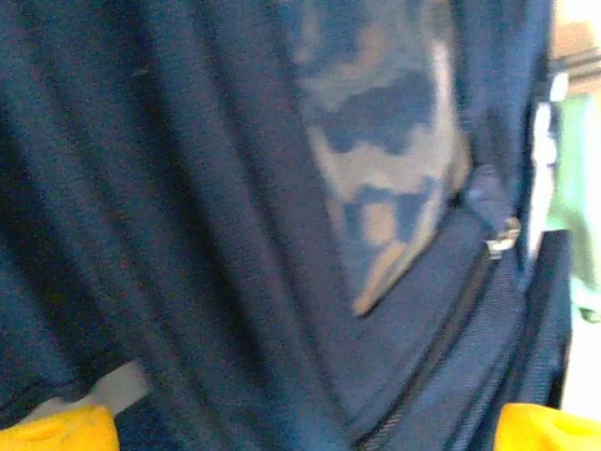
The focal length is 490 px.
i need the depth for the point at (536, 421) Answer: 3.1 inches
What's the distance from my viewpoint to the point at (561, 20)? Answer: 25.7 inches
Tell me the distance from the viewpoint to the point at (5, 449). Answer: 2.8 inches
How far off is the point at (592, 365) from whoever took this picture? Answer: 26.7 inches
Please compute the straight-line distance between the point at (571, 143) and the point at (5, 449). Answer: 21.9 inches
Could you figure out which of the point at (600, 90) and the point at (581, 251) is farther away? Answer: The point at (600, 90)
